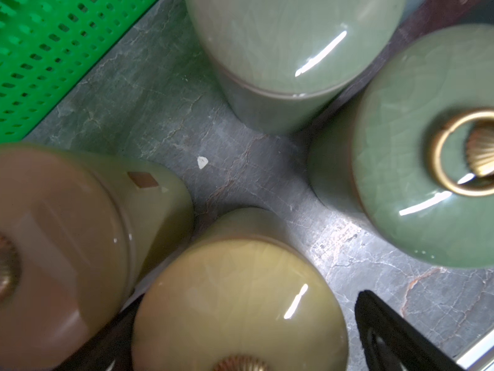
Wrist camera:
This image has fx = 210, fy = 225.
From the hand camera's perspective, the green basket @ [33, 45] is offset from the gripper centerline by 10.0 cm up.
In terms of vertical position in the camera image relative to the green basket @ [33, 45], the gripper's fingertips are further down.
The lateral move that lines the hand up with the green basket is 11.8 cm to the left.
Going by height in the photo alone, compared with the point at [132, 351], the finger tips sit higher.
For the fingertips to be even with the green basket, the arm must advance 6.7 cm.
